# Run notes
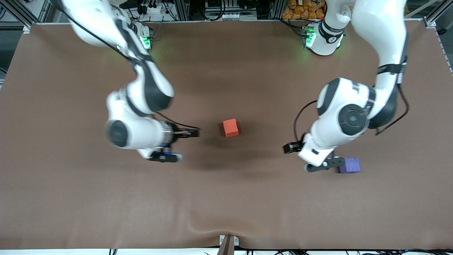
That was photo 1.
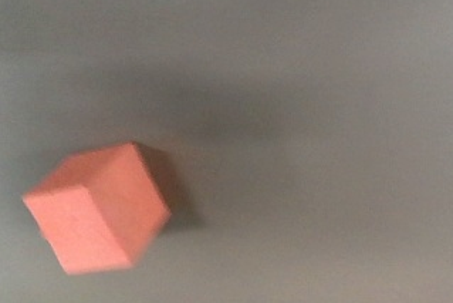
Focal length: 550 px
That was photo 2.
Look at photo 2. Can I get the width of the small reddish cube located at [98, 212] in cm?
7.8 cm
